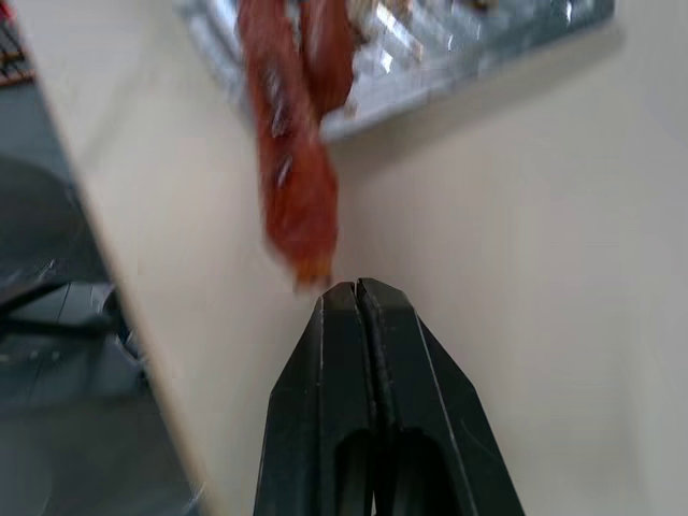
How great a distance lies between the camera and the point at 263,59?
0.10 metres

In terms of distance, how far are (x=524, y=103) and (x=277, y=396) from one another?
0.485 ft

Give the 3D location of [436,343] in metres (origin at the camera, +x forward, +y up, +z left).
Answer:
(0.069, -0.014, -0.016)

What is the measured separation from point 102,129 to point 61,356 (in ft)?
2.74

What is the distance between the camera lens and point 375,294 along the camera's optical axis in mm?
81

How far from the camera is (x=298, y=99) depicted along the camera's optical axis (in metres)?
0.10

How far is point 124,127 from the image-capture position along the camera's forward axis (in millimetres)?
162

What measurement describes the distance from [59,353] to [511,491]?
3.181ft

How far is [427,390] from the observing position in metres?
0.06

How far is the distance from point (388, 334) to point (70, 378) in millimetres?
939

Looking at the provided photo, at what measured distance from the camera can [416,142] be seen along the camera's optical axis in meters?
0.15

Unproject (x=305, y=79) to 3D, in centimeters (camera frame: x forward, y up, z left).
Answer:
(10.7, 4.5, 0.8)

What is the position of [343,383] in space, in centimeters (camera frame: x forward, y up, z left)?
(6.1, -1.8, -0.1)

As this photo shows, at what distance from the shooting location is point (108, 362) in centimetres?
81.7

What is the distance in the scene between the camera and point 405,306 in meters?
0.07

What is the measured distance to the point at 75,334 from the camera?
0.80 metres
